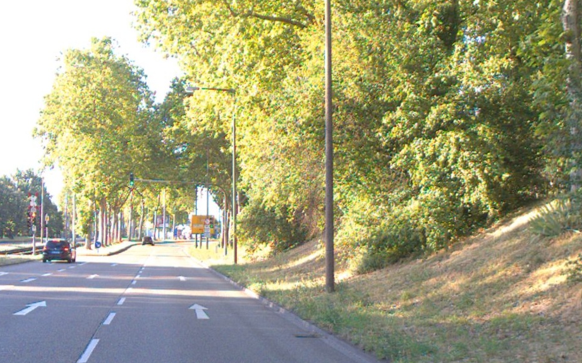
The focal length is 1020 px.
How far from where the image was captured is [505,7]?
30547 mm

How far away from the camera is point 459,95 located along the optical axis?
28.2m

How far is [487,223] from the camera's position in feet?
92.3

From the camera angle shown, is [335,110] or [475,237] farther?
[335,110]

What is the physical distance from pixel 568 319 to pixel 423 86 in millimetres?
14999

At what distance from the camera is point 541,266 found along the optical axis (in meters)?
19.5

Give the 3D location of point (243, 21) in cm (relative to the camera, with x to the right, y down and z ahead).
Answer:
(-178, -564, 3818)

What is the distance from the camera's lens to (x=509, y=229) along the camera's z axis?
83.7ft

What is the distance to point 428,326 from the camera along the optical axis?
16.6 meters

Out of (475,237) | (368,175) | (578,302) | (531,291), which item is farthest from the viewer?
(368,175)

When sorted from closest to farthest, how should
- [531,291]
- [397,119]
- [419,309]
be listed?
[531,291], [419,309], [397,119]

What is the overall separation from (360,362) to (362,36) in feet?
57.3

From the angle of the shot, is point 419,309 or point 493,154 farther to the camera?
point 493,154

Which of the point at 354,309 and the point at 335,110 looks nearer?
the point at 354,309

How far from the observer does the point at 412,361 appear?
12.4 meters

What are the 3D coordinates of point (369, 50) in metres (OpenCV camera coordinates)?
(2.24, -3.60, 30.02)

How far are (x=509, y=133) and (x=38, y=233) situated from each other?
51.6m

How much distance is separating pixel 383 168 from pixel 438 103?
97.1 inches

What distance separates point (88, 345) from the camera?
15.0 m

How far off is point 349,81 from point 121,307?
981 centimetres

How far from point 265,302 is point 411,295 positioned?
18.2 feet

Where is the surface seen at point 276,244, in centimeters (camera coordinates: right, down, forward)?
(-84, 347, 5849)

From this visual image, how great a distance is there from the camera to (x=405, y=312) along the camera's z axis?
1989cm
